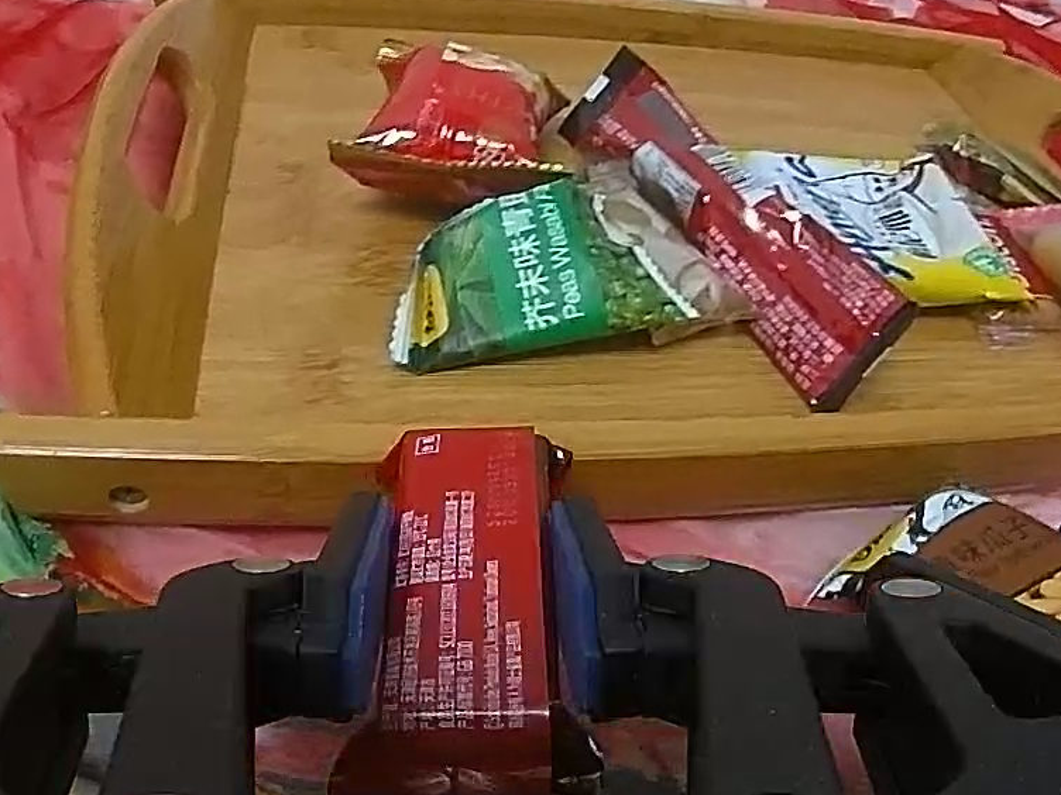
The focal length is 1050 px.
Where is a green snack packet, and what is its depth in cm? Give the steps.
Location: (558, 261)
Endpoints: (550, 184), (571, 345)
Size in pixels = √((571 - 550)² + (345 - 184)²) = 162 px
Actual size ≈ 4.0 cm
Distance from the camera = focal length × actual size / size in pixels = 1050 × 4.0 / 162 = 25.9 cm
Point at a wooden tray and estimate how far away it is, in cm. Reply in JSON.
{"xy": [237, 382], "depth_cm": 23.8}
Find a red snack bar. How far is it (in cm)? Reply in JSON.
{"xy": [833, 312], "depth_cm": 25.2}
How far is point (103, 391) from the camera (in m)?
0.21
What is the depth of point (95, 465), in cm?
19.4
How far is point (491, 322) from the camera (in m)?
0.25
